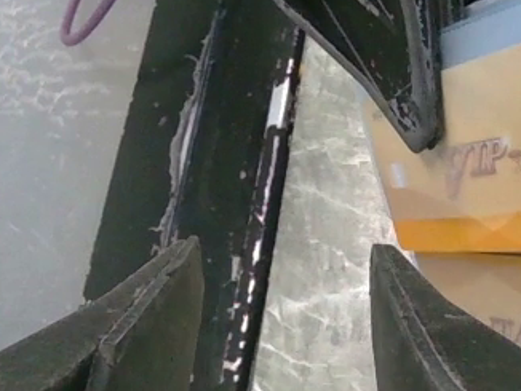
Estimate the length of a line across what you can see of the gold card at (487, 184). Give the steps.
True span ≈ 5.4 cm
Edge pixels: (455, 67), (505, 251)
Apparent span = sqrt((505 - 455)^2 + (251 - 67)^2) = 191 px
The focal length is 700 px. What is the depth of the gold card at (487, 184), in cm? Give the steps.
Depth = focal length * true span / apparent span = 700 * 5.4 / 191 = 19.8 cm
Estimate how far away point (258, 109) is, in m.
0.427
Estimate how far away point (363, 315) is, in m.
0.348
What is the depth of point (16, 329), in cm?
43.5
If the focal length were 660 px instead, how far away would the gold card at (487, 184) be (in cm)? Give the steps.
Depth = focal length * true span / apparent span = 660 * 5.4 / 191 = 18.7 cm
